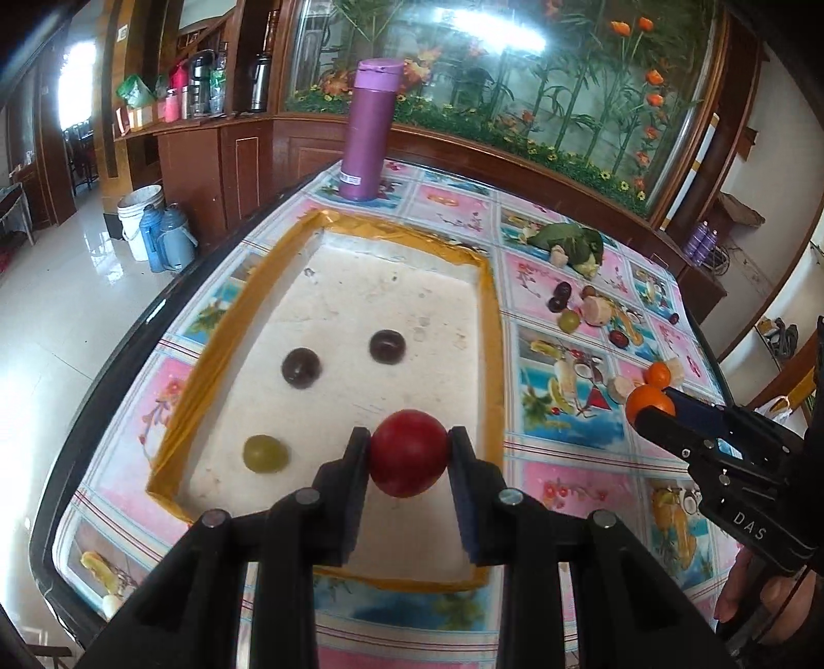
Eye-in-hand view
Operator: 1.4 cm of clearance, enough for the dark fruit located at x=302, y=365?
1. Yes
2. No
Robot: 2
Operator: Could you work out the distance between the dark fruit located at x=302, y=365 and the red round fruit located at x=410, y=444?
1. 6.9 cm
2. 12.6 cm
Robot: 2
Operator: Which is nearest the camera out of the dark fruit located at x=302, y=365 and the red round fruit located at x=410, y=444?
1. the red round fruit
2. the dark fruit
Robot: 1
